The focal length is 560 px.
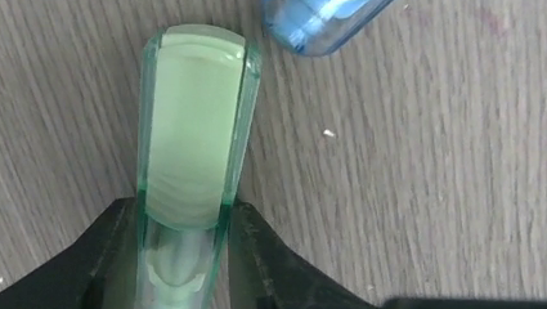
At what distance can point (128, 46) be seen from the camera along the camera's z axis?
133 millimetres

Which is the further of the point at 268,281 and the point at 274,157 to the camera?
the point at 274,157

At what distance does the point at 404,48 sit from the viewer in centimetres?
13.2

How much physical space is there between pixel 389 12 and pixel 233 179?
0.05m

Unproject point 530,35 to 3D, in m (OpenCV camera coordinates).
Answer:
(0.056, -0.026, 0.131)

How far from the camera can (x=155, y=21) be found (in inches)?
5.11

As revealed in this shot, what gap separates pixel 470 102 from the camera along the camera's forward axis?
5.42 inches

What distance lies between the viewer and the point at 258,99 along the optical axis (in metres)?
0.14

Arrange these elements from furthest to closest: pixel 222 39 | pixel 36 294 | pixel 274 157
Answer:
1. pixel 274 157
2. pixel 222 39
3. pixel 36 294

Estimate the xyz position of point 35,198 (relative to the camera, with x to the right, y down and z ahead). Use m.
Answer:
(-0.069, 0.013, 0.153)

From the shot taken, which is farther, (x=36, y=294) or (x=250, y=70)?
(x=250, y=70)

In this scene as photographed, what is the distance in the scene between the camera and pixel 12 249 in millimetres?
160

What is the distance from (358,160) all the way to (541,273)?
59 millimetres

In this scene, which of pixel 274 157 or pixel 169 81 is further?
pixel 274 157

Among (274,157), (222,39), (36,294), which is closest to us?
(36,294)

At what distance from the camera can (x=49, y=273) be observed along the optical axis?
8.8cm

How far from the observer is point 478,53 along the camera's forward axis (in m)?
0.13

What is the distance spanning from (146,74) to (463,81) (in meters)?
0.07

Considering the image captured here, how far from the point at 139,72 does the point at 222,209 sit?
1.56 inches

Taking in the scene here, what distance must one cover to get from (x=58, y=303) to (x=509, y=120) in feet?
0.36

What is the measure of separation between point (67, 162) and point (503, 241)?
117 millimetres

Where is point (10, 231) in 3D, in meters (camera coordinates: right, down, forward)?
(-0.079, 0.023, 0.158)

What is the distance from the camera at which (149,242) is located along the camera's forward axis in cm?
14.0
